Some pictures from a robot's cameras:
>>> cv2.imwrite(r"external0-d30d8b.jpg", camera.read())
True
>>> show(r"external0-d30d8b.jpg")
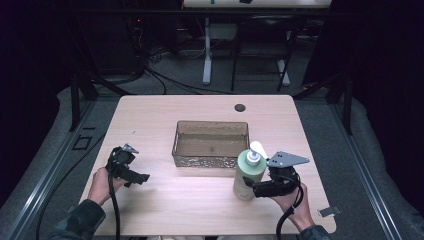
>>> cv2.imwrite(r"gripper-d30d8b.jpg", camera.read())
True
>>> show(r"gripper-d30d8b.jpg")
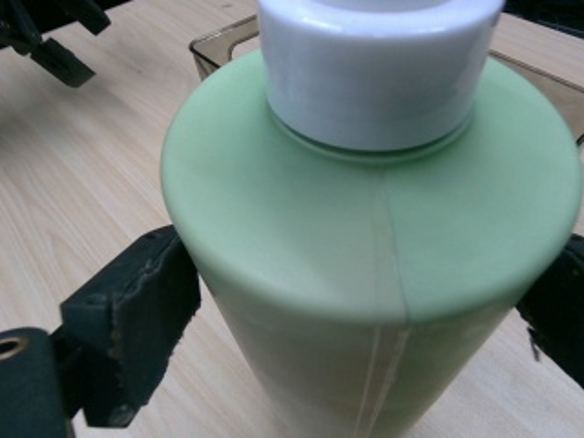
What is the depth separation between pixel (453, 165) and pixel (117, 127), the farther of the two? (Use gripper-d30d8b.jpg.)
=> About 322 millimeters further away.
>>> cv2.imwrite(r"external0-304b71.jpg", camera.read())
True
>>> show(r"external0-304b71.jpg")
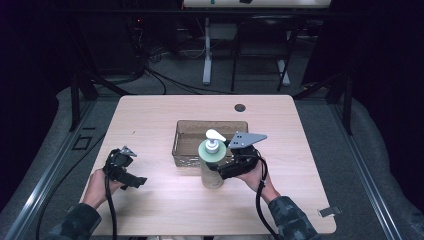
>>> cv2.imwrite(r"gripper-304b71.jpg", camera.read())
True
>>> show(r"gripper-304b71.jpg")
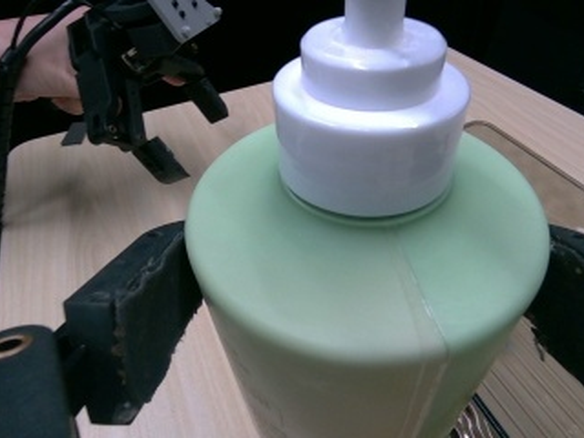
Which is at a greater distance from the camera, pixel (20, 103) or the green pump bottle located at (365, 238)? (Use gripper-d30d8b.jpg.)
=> Pixel (20, 103) is further.
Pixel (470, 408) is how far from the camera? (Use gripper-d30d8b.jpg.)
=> It's roughly 206 millimeters from the lens.
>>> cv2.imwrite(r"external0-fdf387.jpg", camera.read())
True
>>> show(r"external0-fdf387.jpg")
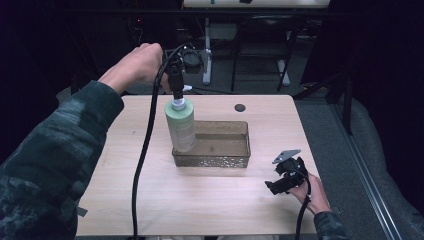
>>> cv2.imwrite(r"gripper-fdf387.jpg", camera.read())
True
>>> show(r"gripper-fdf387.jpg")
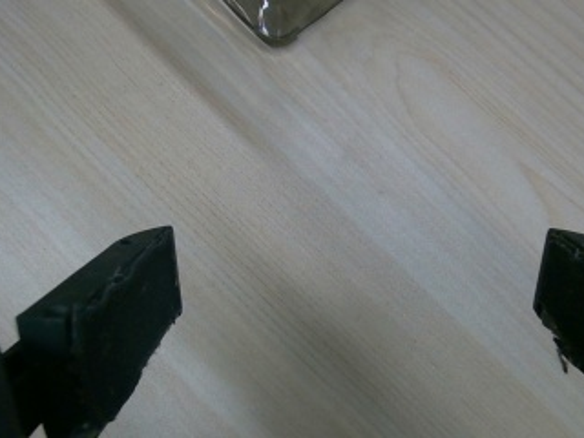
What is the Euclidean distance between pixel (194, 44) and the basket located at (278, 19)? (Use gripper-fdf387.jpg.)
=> Looks like 36 millimeters.
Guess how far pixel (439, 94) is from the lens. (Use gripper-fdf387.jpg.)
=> 166 millimeters or so.
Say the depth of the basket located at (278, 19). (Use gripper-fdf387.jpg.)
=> About 160 millimeters from the camera.
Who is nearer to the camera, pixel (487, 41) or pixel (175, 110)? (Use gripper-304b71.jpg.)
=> The nearer one is pixel (175, 110).
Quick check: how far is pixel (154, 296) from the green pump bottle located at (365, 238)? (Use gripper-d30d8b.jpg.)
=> About 43 millimeters.
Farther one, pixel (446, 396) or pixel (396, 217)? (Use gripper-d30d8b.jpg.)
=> pixel (446, 396)
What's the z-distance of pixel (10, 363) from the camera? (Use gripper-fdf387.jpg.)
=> 61 millimeters.
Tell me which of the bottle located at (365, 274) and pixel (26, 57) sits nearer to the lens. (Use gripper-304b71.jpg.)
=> The bottle located at (365, 274), it seems.
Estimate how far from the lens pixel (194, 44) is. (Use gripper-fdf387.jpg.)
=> About 164 millimeters.
